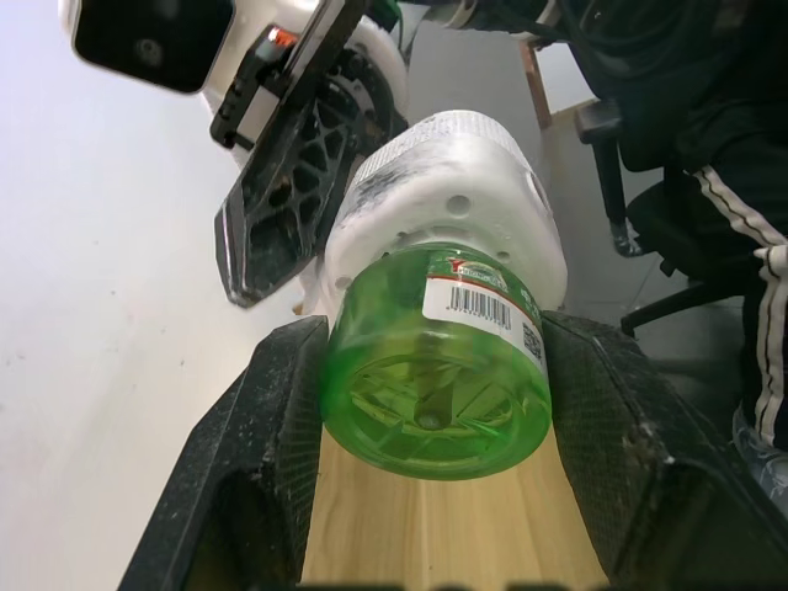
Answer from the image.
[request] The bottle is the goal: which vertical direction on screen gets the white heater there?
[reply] Down.
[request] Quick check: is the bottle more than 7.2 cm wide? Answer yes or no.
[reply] No.
